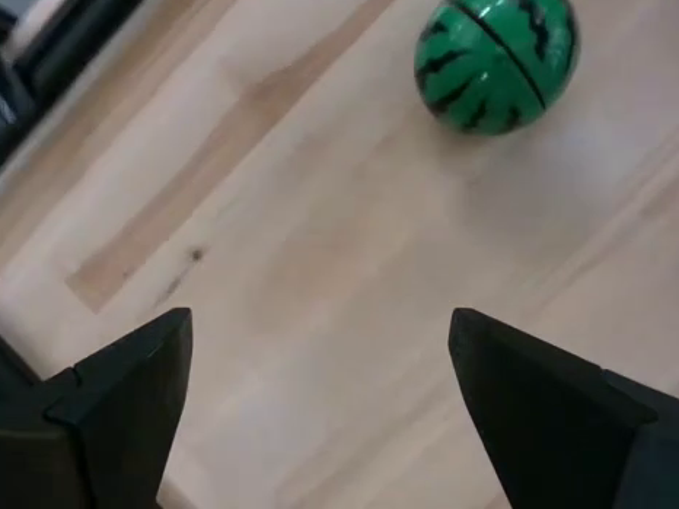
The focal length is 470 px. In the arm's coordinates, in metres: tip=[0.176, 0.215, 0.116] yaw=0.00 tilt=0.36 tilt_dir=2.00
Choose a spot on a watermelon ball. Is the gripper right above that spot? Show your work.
Watermelon ball: at (497, 41)
Going straight down, the gripper lands at: (350, 281)
Gap right in the picture ~ 0.055 m
Gap up in the picture ~ 0.091 m
Picture right, in the arm's axes = (cos(yaw), sin(yaw)) = (cos(0.00), sin(0.00)) = (1.000, 0.000)
Picture up, in the arm's axes = (-sin(yaw), cos(yaw)) = (0.000, 1.000)
Move = gap right * picture right + gap up * picture up = 0.055 * (1.000, 0.000) + 0.091 * (0.000, 1.000) = (0.055, 0.091) m
Target = tip + move = (0.176, 0.215) + (0.055, 0.091) = (0.231, 0.306) m
Length of the move = sqrt(0.055**2 + 0.091**2) = 0.106 m
Lined up (within 0.02 m)? 0.106 >= 0.02, so no
